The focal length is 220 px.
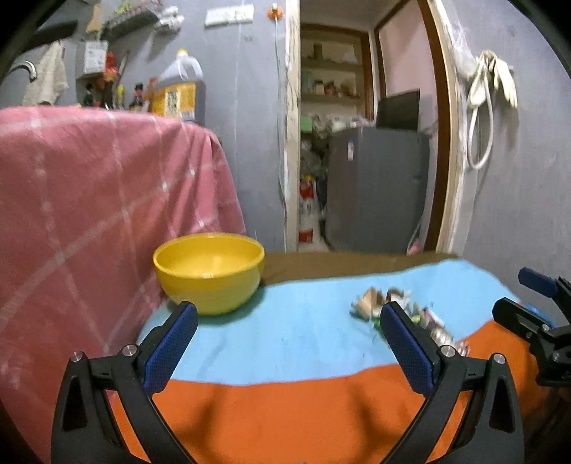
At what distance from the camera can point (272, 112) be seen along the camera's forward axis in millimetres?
607

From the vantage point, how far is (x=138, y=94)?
486 mm

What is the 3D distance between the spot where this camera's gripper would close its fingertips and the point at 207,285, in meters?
0.103

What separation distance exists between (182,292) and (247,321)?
0.080 meters

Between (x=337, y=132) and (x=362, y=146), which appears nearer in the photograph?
(x=362, y=146)

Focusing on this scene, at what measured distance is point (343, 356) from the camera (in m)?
0.186

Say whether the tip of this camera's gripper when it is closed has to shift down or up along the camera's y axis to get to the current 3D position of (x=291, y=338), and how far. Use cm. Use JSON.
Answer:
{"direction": "down", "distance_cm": 6.6}

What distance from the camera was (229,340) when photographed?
0.204 meters

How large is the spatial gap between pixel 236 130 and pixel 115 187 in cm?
53.8

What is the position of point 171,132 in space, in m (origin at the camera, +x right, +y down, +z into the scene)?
(-0.185, -0.174, 0.286)

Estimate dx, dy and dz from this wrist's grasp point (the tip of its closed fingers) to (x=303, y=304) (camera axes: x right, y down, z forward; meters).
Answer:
(0.021, 0.044, 0.128)

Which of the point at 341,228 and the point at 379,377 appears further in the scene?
the point at 341,228

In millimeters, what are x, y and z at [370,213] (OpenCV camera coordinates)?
(465, -147, 1147)

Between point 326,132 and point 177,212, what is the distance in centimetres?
164.8

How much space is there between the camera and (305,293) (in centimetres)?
27.7

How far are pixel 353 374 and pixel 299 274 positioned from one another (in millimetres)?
176

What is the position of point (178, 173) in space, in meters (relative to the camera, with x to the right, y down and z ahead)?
(-0.180, -0.112, 0.320)

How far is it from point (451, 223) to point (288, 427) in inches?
39.74

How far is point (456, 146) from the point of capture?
65.9 centimetres

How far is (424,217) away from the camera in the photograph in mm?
1110

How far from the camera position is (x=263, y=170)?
675mm

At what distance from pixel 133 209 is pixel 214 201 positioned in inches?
9.92

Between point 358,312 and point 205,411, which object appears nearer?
point 205,411

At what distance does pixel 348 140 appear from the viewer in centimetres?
110.6

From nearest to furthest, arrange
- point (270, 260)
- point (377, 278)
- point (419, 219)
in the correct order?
point (377, 278), point (270, 260), point (419, 219)

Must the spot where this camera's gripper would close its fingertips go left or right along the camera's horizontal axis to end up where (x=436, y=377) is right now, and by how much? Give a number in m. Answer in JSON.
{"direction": "right", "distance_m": 0.052}

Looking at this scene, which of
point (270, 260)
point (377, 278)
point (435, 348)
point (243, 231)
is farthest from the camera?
point (243, 231)
